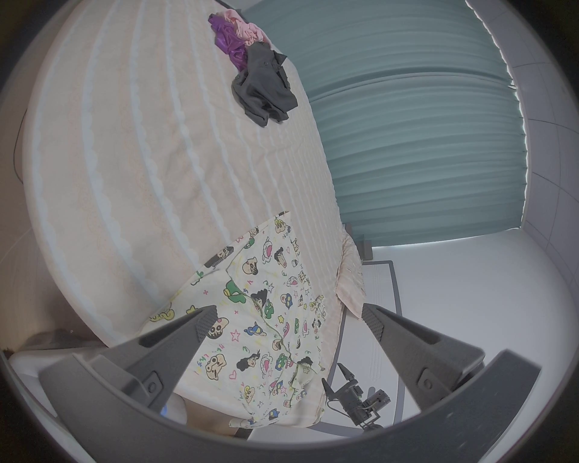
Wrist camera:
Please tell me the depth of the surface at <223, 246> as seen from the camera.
~0.266 meters
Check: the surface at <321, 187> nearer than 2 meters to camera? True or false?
true
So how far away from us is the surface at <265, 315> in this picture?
~0.332 meters
